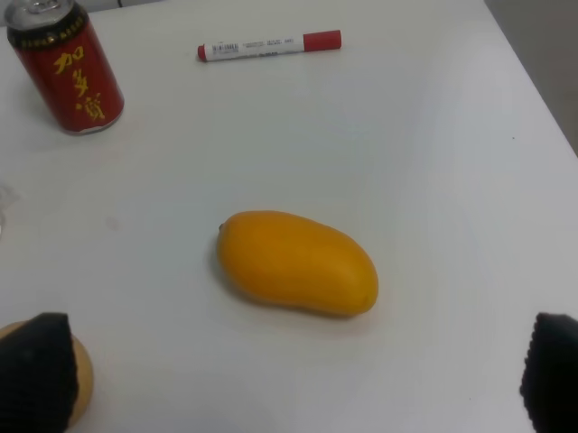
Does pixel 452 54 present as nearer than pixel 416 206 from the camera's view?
No

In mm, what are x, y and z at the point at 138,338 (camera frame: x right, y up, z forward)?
(-107, -86, 390)

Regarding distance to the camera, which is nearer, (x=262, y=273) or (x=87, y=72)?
(x=262, y=273)

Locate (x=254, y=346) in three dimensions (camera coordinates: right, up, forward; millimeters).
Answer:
(-25, -90, 381)

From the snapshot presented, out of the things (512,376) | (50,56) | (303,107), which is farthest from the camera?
(303,107)

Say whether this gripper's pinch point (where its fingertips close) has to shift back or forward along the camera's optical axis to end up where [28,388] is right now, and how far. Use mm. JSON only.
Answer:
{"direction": "back", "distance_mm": 21}

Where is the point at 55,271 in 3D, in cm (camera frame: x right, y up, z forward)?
(-18.0, -4.2, 42.6)

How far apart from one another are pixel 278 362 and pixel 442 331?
0.373 feet

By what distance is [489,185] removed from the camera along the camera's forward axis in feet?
1.46

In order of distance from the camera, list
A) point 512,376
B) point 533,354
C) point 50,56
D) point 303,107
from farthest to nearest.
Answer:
point 303,107 → point 50,56 → point 512,376 → point 533,354

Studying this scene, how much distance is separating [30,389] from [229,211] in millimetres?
351

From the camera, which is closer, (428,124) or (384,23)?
(428,124)

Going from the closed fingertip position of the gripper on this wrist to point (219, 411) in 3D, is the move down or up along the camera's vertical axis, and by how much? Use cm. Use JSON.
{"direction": "down", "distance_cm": 9.6}

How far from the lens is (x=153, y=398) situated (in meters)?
0.37

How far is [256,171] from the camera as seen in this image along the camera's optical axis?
470 millimetres

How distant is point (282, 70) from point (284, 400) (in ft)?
1.05

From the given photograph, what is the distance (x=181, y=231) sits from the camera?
440 mm

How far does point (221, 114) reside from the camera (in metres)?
0.51

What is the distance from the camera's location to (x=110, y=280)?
418 millimetres

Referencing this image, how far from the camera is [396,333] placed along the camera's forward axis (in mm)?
380

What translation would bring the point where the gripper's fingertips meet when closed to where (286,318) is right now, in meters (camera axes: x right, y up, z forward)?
(-0.005, -0.043, 0.271)

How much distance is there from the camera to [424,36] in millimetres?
554

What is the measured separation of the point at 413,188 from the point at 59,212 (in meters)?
0.29

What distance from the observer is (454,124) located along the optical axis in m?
0.48

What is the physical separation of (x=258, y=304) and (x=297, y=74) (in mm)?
246

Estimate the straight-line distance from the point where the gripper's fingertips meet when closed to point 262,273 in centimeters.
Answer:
24.5

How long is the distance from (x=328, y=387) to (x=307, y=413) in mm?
21
